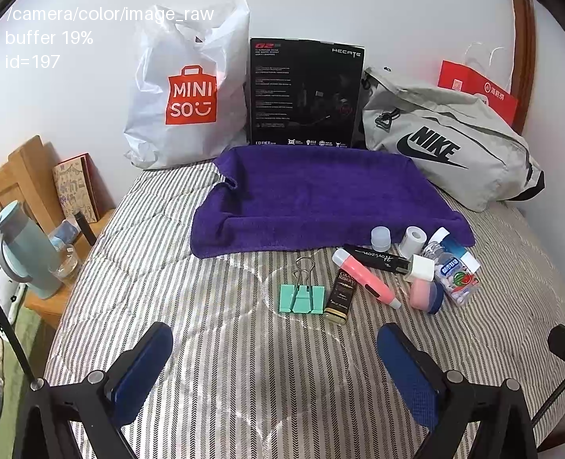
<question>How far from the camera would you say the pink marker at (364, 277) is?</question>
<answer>about 23.1 cm</answer>
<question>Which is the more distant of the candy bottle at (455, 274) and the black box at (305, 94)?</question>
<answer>the black box</answer>
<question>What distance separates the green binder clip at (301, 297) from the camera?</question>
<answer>about 22.3 cm</answer>
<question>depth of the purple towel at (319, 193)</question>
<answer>about 36.2 cm</answer>
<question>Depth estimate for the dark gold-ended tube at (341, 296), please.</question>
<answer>about 22.5 cm</answer>
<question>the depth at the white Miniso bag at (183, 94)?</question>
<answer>about 33.1 cm</answer>
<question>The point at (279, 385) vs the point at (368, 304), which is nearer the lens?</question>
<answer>the point at (279, 385)</answer>
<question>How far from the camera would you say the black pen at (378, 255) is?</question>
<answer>about 26.3 cm</answer>
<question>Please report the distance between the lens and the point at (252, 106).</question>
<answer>about 42.5 cm</answer>
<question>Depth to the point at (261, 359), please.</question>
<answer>about 18.3 cm</answer>
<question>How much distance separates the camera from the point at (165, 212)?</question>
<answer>about 33.2 cm</answer>
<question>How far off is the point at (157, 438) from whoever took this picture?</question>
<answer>about 11.9 cm</answer>
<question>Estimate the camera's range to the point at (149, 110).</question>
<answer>about 35.0 cm</answer>
